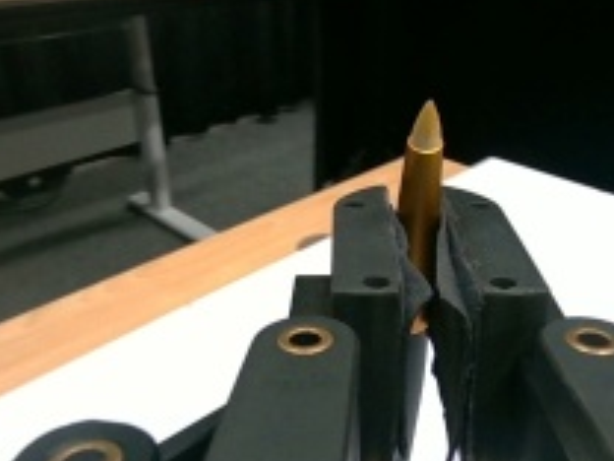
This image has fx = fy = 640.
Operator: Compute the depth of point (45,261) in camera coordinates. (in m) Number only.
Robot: 1.87
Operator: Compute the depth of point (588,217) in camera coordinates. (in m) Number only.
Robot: 0.57
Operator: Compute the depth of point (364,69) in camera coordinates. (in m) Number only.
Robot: 1.53
